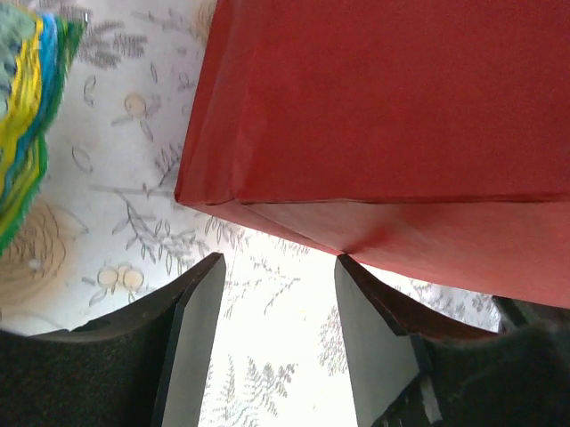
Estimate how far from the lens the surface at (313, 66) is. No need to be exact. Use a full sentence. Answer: In camera coordinates, the surface at (313, 66) has a depth of 0.10 metres.
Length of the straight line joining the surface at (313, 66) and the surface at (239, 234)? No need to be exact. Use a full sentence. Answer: The distance from the surface at (313, 66) to the surface at (239, 234) is 0.11 metres.
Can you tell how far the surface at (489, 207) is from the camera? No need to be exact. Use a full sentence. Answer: In camera coordinates, the surface at (489, 207) has a depth of 0.06 metres.
